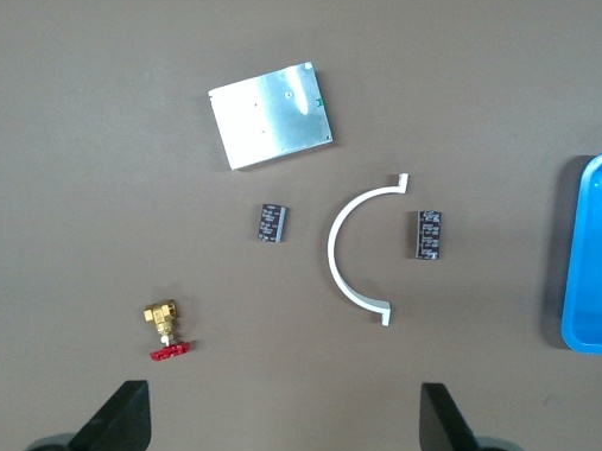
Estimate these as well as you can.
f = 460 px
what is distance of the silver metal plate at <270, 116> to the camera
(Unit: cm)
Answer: Roughly 56 centimeters.
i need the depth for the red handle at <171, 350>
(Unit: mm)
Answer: Depth: 612 millimeters.
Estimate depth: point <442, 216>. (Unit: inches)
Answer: Maybe 24 inches.
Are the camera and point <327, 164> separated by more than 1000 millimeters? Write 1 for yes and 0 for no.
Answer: 0
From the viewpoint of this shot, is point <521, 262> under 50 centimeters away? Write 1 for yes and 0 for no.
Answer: 0
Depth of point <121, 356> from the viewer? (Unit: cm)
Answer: Looks like 64 centimeters.
